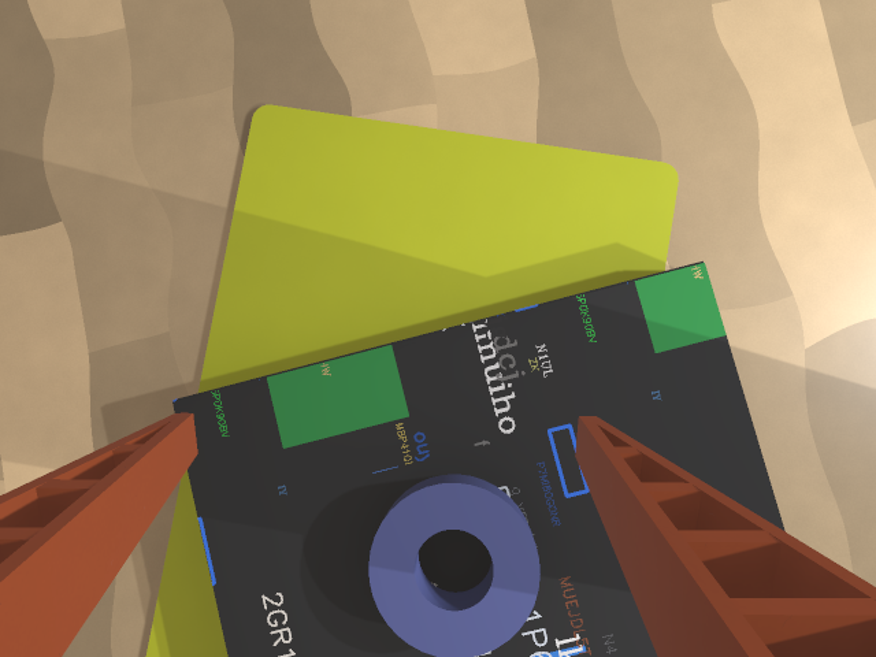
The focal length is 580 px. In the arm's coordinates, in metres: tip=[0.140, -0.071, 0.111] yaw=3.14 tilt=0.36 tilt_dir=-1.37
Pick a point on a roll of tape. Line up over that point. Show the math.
Roll of tape: pixel (448, 611)
Going straight down, the gripper lands at: (425, 404)
Offset right in the image: about 0.012 m
Offset up in the image: about -0.081 m
Image right, in the arm's axes = (cos(yaw), sin(yaw)) = (cos(3.14), sin(3.14)) = (-1.000, 0.002)
Image up, in the arm's axes = (-sin(yaw), cos(yaw)) = (-0.002, -1.000)
Move = offset right * image right + offset up * image up = 0.012 * (-1.000, 0.002) + (-0.081) * (-0.002, -1.000) = (-0.012, 0.081) m
New position = tip + move = (0.140, -0.071) + (-0.012, 0.081) = (0.128, 0.010) m
Length of the move = sqrt((-0.012)^2 + 0.081^2) = 0.082 m
Lined up to begin with (within 0.02 m)? 0.082 >= 0.02, so no
